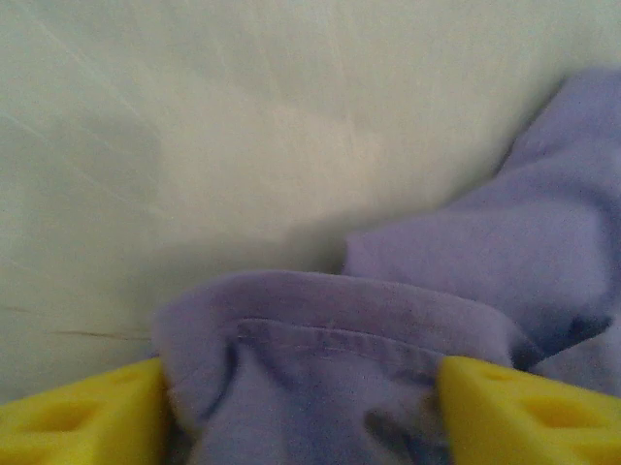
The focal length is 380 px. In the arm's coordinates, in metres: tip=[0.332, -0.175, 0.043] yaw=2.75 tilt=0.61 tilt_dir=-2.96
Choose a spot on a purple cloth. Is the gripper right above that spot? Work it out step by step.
Purple cloth: at (292, 367)
Going straight down, the gripper lands at: (308, 377)
Gap right in the image ~ -0.007 m
Gap up in the image ~ 0.007 m
Image right, in the arm's axes = (cos(yaw), sin(yaw)) = (cos(2.75), sin(2.75)) = (-0.924, 0.382)
Image up, in the arm's axes = (-sin(yaw), cos(yaw)) = (-0.382, -0.924)
Move = gap right * image right + gap up * image up = -0.007 * (-0.924, 0.382) + 0.007 * (-0.382, -0.924) = (0.004, -0.009) m
Target = tip + move = (0.332, -0.175) + (0.004, -0.009) = (0.336, -0.184) m
Distance to move = sqrt(0.004**2 + (-0.009)**2) = 0.010 m
Lined up (within 0.02 m)? 0.010 < 0.02, so yes
